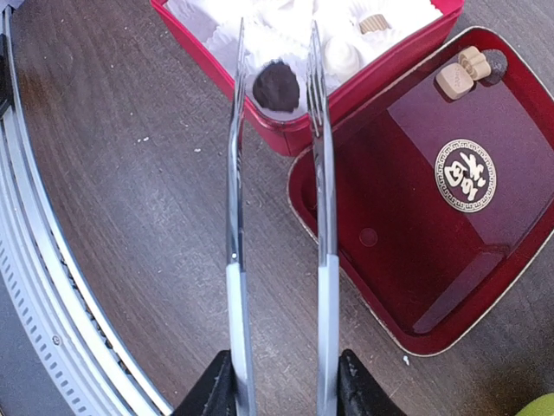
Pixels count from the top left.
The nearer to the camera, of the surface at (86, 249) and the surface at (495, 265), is the surface at (495, 265).
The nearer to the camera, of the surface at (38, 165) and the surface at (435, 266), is the surface at (435, 266).
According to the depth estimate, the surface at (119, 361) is 21.0 centimeters from the camera.
